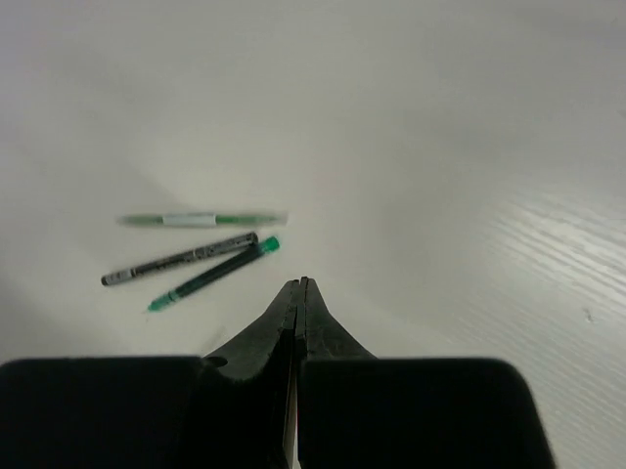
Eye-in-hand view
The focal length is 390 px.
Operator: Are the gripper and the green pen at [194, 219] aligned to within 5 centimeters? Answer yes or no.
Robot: no
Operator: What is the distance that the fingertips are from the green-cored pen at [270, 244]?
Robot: about 11.9 centimeters
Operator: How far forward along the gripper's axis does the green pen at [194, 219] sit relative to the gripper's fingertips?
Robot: about 11.8 centimeters
